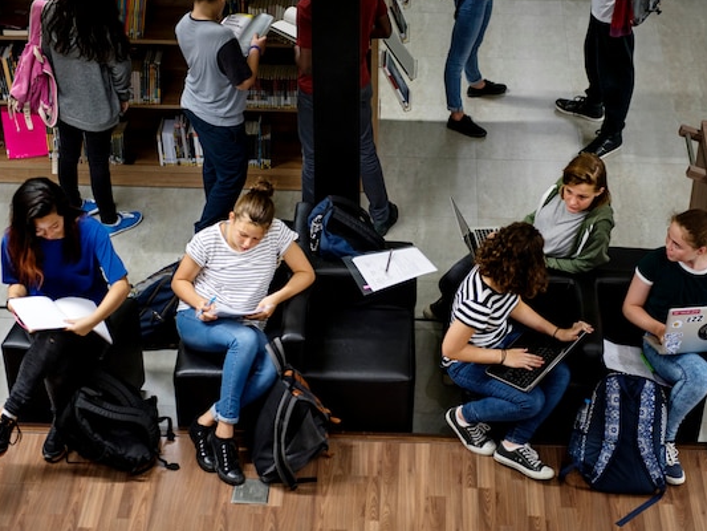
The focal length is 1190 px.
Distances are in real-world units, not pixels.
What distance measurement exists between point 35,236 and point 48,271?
0.19m

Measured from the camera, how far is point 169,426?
5102 millimetres

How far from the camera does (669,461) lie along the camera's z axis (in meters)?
4.97

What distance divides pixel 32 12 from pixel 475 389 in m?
2.85

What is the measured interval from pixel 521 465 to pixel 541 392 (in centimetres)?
34

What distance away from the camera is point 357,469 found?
5023mm

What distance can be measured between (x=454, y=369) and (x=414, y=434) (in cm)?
40

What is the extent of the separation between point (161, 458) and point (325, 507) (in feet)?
2.43

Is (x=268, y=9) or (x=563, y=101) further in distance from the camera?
(x=563, y=101)

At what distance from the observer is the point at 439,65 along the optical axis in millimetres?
8131

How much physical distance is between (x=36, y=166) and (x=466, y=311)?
3.29 meters

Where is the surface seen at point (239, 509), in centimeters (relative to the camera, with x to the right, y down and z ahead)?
(-46, 99, 483)

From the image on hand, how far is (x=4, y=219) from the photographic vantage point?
263 inches

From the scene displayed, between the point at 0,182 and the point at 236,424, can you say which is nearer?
the point at 236,424

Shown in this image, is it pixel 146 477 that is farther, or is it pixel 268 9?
pixel 268 9

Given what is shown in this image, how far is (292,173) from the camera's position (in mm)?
6851

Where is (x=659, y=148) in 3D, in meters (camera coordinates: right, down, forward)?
(1.90, -0.73, 7.34)

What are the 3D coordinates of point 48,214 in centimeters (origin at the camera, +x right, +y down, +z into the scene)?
(-121, -20, 473)

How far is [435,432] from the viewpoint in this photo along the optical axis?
208 inches

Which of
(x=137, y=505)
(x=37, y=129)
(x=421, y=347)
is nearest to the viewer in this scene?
(x=137, y=505)

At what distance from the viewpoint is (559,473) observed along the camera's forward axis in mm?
4986

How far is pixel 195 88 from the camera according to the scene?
5960mm

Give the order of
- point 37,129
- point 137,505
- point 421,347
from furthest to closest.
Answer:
point 37,129 → point 421,347 → point 137,505
